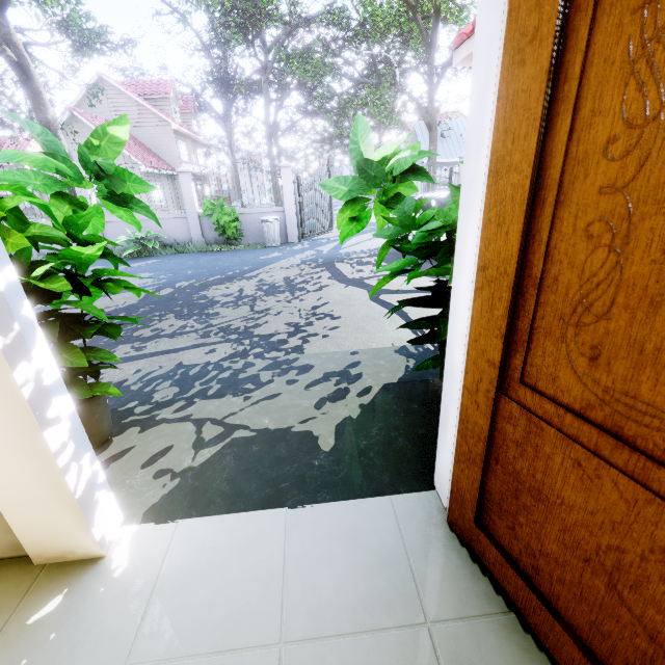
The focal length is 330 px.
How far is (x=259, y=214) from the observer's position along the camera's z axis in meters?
11.6

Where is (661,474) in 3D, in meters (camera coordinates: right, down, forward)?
(0.67, 0.29, 0.68)

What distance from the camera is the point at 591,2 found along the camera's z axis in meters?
0.64

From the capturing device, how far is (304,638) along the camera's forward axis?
1.12m

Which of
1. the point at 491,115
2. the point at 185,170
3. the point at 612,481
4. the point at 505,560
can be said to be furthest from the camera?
the point at 185,170

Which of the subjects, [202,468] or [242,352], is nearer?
[202,468]

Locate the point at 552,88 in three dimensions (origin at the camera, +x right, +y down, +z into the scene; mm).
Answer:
(486, -539, 735)

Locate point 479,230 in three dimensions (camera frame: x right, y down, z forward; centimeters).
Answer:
(45, -32, 103)

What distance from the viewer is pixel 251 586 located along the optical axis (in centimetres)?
127

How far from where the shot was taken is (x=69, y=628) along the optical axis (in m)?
1.18

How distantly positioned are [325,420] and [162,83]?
103 feet

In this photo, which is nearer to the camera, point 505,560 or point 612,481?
point 612,481

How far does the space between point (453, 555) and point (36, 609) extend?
160 cm

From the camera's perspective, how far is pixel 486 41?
0.91 m

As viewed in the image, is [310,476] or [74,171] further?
[74,171]

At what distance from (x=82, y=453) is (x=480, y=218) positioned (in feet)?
5.63

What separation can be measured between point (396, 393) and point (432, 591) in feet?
4.21

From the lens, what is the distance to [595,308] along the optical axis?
0.74 m

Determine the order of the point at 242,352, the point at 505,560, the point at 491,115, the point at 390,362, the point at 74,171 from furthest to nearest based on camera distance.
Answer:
the point at 242,352, the point at 390,362, the point at 74,171, the point at 505,560, the point at 491,115

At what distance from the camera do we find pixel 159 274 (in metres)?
8.19

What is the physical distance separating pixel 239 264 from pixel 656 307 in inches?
352

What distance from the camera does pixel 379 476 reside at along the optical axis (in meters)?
1.72

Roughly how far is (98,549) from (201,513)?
405mm
